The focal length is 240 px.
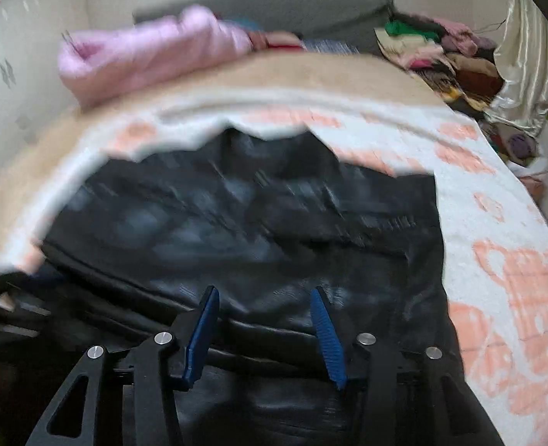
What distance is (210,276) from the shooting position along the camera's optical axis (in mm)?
156

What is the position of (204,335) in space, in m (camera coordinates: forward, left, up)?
(0.079, 0.026, -0.042)

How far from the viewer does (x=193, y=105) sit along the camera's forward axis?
17.23 inches

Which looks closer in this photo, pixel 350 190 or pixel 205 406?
pixel 205 406

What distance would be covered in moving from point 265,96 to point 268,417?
532 millimetres

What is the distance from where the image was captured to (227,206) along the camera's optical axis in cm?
20.4

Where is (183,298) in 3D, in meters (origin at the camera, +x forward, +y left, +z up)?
(0.142, 0.059, -0.049)

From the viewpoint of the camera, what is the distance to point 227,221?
196 millimetres

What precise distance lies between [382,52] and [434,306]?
6.212ft

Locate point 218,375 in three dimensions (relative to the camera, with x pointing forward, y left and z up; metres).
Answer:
(0.129, 0.036, -0.099)

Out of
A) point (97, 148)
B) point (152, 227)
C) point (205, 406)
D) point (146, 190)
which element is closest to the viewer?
point (205, 406)

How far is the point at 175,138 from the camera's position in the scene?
14.66 inches

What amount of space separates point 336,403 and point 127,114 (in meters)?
0.72

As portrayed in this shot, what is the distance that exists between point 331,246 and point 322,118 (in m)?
0.33

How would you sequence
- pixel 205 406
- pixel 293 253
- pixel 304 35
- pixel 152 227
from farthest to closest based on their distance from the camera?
pixel 304 35 → pixel 152 227 → pixel 293 253 → pixel 205 406

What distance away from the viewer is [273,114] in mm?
423

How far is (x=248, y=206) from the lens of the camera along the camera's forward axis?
0.20 metres

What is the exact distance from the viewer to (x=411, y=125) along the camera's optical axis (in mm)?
400

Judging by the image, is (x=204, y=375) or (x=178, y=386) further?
(x=204, y=375)

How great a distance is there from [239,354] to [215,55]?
1.10m

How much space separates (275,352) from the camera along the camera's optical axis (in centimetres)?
12.7

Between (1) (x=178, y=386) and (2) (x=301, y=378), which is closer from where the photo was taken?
(1) (x=178, y=386)

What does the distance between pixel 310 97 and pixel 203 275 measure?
0.46 metres
